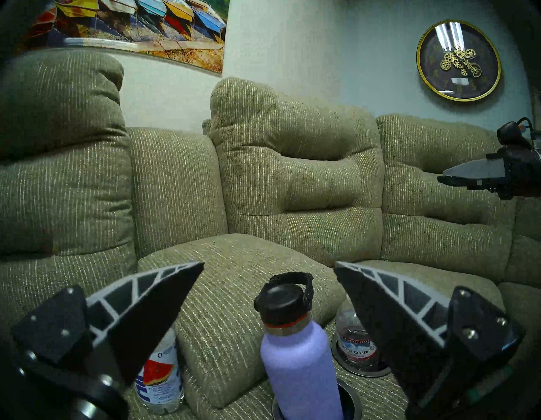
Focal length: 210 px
[request] Report the depth value at the flask at pixel x=298, y=366. No need to be exact.
[reply] 7 in
[request] Can you tell how far the point at x=343, y=134 is from the camera? No need to be exact.
[reply] 31 in
[request] Let me know the depth of the point at x=391, y=131. No need to be exact.
[reply] 33 in
[request] What is the depth value of the point at x=447, y=73? No need to be exact.
[reply] 39 in
[request] Please compare the point at x=137, y=310 and the point at x=94, y=205 and say which is nearer to the camera.
[reply] the point at x=137, y=310
[request] How far away from the viewer does the point at x=346, y=74 sit? No need to be exact.
[reply] 59 in
